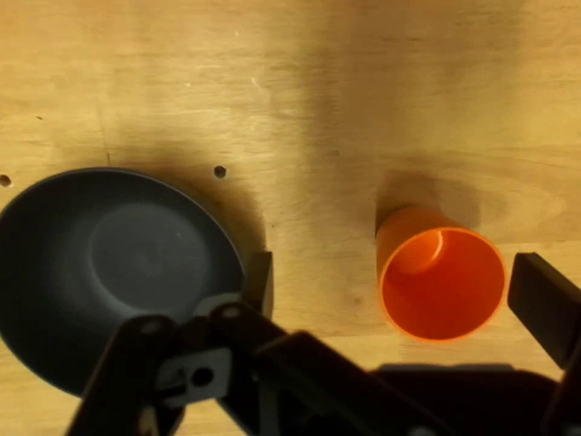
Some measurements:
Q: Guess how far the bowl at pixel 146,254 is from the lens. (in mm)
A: 350 mm
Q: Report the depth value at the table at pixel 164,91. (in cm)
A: 31.5 cm
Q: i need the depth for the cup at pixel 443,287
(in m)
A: 0.314 m
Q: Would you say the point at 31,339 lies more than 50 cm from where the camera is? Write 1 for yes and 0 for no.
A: 0
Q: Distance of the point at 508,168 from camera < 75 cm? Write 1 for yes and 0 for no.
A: 1
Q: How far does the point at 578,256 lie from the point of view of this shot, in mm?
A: 342 mm
